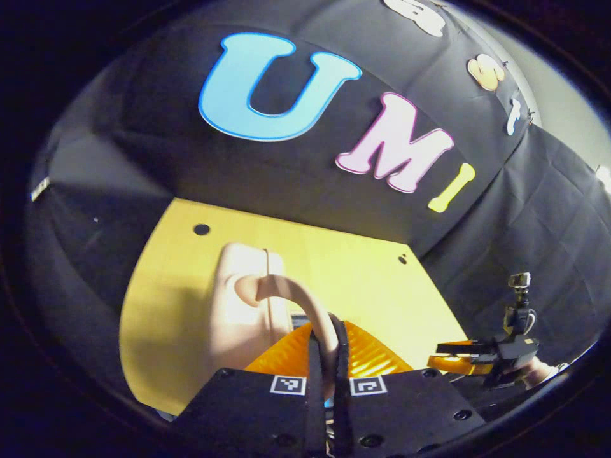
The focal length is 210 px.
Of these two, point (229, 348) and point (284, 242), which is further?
point (284, 242)

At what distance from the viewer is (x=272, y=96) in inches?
14.26

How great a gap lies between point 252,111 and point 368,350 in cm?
50.4

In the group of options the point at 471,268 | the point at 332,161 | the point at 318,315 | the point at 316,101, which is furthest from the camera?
the point at 471,268

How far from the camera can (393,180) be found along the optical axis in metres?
0.644

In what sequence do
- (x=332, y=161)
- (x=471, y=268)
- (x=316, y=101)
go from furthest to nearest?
(x=471, y=268) > (x=332, y=161) > (x=316, y=101)

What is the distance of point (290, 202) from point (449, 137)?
0.620 metres

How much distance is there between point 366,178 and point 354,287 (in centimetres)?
40.9

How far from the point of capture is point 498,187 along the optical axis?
27.16 inches

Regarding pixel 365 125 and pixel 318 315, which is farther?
pixel 365 125

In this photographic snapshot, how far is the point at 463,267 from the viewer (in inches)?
35.77

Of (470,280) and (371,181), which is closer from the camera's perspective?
(371,181)

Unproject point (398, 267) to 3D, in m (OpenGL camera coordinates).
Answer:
(0.404, -0.192, -0.808)

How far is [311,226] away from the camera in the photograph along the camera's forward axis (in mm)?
781

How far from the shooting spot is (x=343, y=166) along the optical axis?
0.575 m

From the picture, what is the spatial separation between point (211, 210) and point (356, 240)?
58.4 cm

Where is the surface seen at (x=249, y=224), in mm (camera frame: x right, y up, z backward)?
(-188, 16, -661)

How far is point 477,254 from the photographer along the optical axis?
835mm

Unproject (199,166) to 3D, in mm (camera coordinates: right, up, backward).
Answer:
(-311, 202, -510)

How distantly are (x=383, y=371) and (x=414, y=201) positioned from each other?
804 millimetres

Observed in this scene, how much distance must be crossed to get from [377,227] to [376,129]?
0.479m

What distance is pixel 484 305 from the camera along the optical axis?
0.788m

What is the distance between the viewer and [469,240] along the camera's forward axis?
34.29 inches
